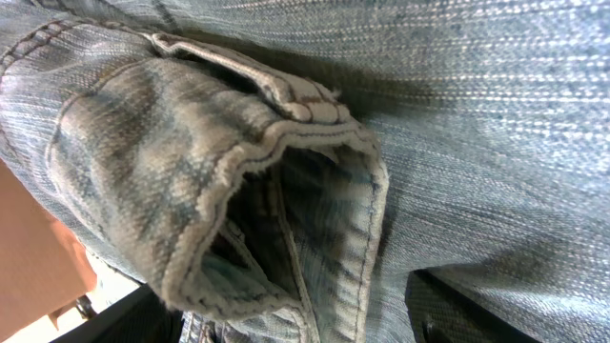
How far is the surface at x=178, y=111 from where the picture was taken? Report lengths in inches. 2.1 inches
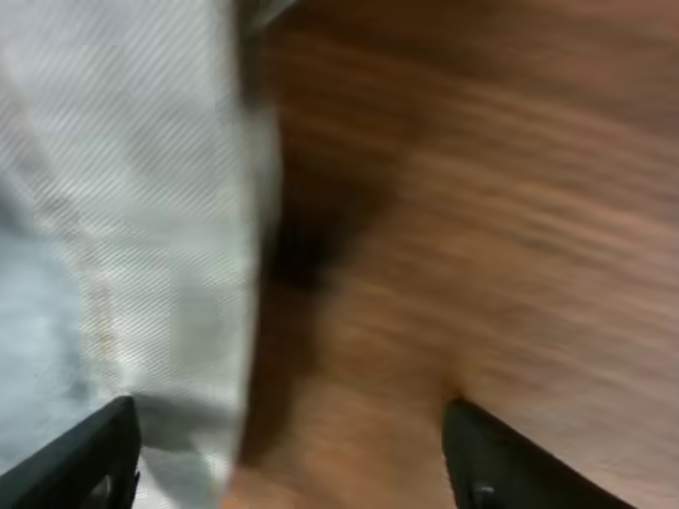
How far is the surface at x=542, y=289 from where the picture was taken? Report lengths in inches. 3.5 inches
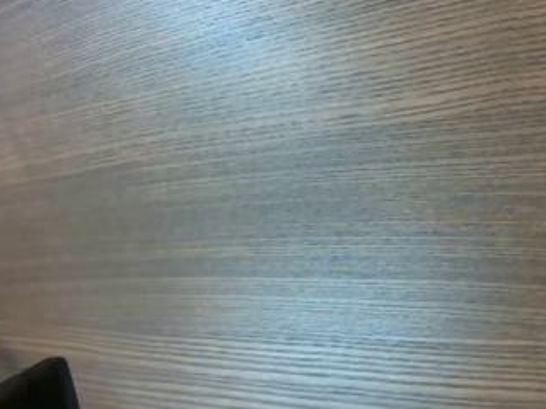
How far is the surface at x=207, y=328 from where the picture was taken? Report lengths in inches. 14.8 inches
